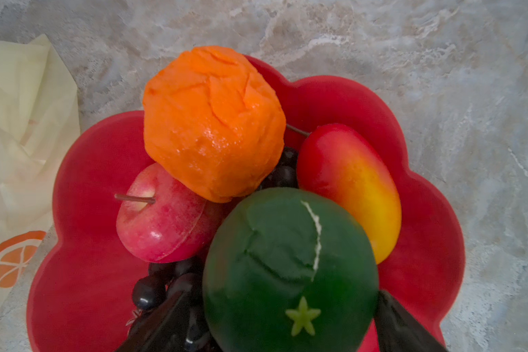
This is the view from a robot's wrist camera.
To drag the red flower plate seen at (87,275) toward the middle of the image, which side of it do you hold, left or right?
right
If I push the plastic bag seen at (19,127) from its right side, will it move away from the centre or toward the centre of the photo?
away from the centre
